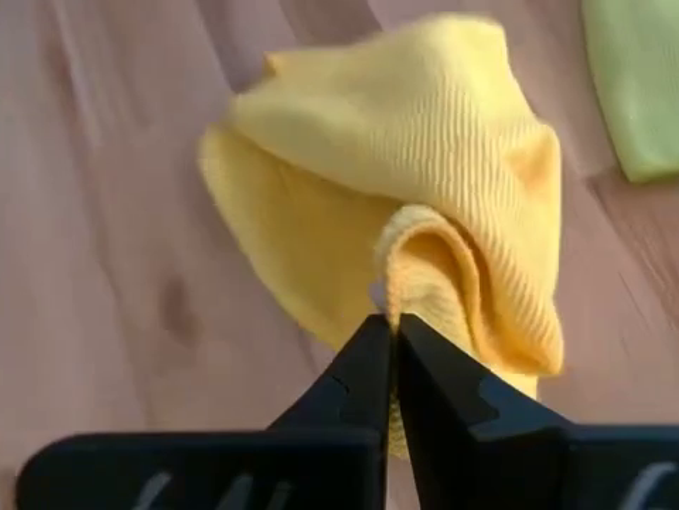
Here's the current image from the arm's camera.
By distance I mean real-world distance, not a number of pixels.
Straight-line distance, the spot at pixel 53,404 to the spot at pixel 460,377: 22.7 cm.
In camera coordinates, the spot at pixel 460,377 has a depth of 7.2 cm.
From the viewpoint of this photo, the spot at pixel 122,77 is 27.3 cm away.
